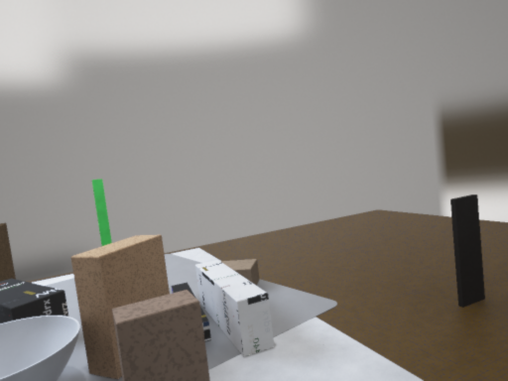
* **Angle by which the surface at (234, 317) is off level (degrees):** 89
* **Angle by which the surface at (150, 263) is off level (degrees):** 90
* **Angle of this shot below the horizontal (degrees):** 4
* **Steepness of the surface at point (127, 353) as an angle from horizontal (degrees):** 90
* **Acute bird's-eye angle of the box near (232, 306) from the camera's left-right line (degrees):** 67
